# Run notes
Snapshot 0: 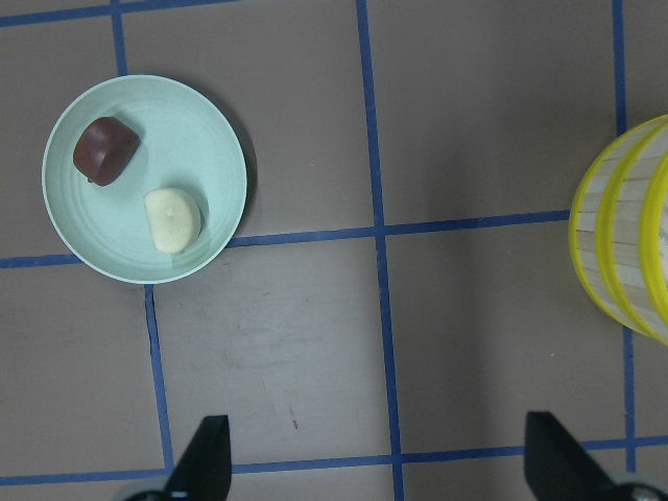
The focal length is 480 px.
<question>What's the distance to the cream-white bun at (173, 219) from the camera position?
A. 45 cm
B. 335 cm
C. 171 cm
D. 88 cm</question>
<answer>A</answer>
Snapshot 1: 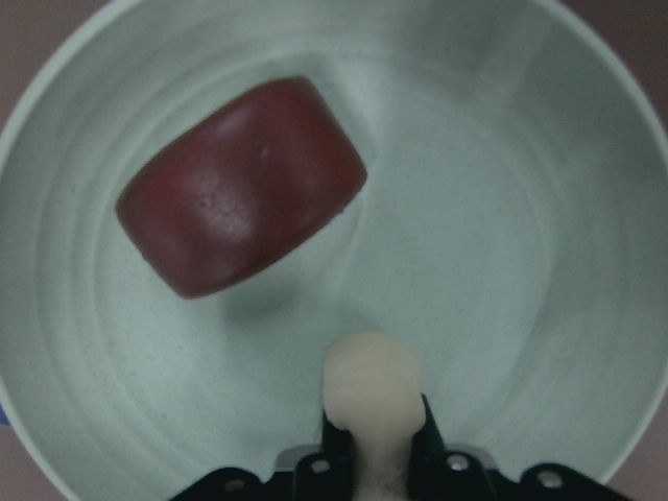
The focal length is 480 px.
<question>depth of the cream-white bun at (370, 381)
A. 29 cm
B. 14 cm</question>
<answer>B</answer>
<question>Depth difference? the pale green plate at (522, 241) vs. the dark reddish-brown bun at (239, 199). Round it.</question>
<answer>5 cm</answer>
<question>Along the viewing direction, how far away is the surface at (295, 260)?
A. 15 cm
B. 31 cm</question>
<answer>A</answer>
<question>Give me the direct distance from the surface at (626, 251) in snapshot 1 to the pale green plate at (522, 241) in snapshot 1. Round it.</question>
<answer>3 cm</answer>
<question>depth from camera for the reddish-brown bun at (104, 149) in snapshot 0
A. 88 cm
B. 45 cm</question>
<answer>B</answer>
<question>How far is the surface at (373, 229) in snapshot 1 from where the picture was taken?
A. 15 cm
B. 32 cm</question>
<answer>A</answer>
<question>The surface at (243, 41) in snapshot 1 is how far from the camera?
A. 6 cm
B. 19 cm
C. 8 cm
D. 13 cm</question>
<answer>D</answer>
